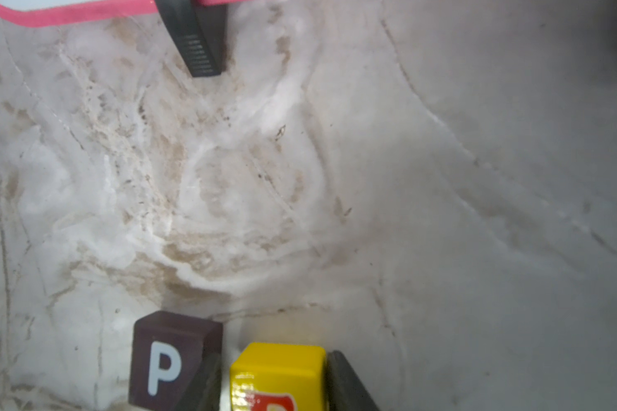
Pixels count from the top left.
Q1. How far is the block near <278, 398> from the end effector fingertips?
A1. roughly 1.4 cm

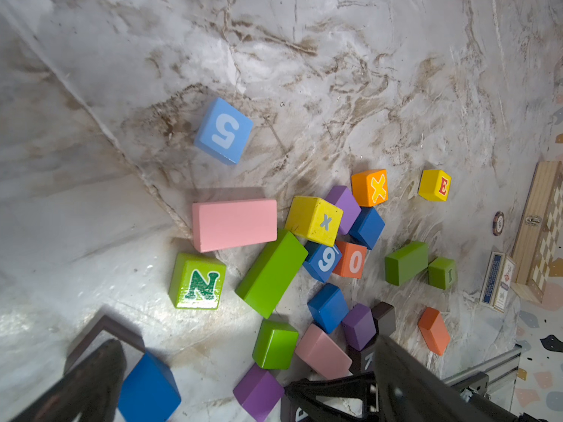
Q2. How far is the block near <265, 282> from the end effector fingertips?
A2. roughly 9.6 cm

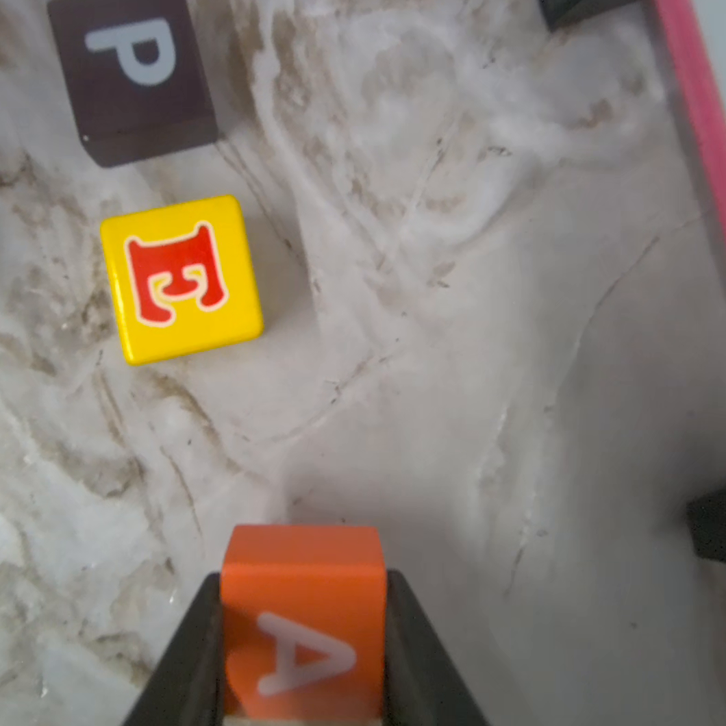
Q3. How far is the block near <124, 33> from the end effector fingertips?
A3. roughly 11.8 cm

